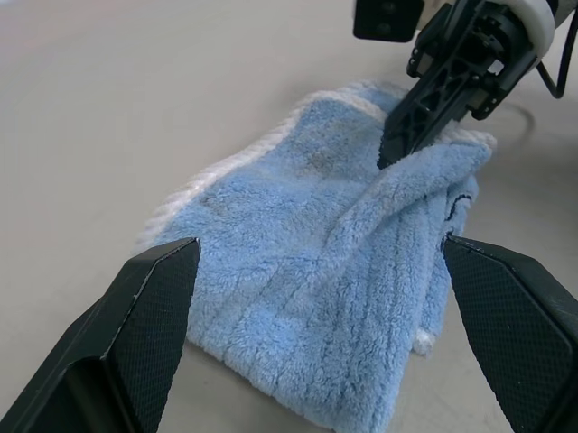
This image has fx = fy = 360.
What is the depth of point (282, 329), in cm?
13.9
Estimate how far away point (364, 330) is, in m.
0.135
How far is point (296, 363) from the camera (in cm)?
13.2
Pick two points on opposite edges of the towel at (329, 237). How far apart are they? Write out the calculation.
Real span ≈ 13.2 cm
Edges: (207, 168), (444, 303)
Span in the image = √((444 - 207)² + (303 - 168)²) = 273 px
